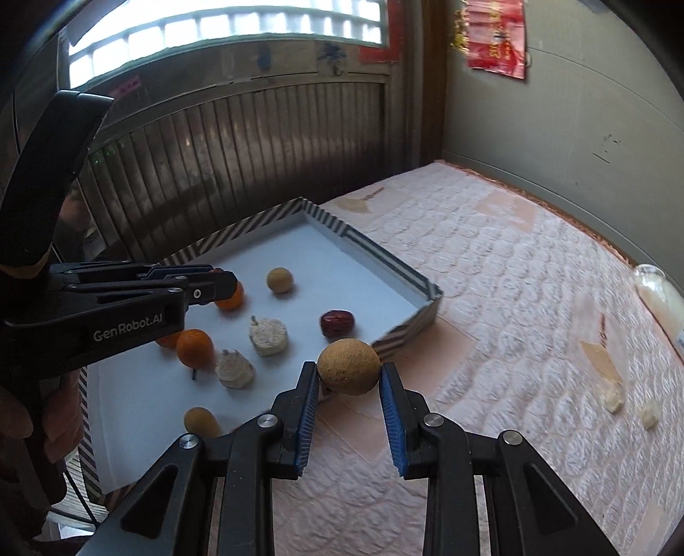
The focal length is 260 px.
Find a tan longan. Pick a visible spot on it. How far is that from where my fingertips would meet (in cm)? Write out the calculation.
Where the fingertips would meet: at (345, 376), depth ≈ 12.9 cm
Tan longan: at (349, 366), depth ≈ 11.1 cm
Ahead = object depth - fingertip depth = 11.1 - 12.9 = -1.8 cm
Right of the fingertips ≈ 0.1 cm
Down from the fingertips ≈ -1.0 cm
Total distance = sqrt(ahead^2 + right^2 + down^2) = sqrt((-1.8)^2 + 0.1^2 + (-1.0)^2) = 2.1 cm
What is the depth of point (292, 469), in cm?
6.4
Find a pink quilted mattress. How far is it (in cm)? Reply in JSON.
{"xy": [513, 300], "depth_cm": 23.8}
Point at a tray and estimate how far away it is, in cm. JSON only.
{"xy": [411, 274], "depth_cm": 22.1}
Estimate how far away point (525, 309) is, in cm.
22.8
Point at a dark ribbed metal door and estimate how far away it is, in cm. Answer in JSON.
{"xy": [257, 150], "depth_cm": 37.0}
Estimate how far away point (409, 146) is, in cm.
63.1
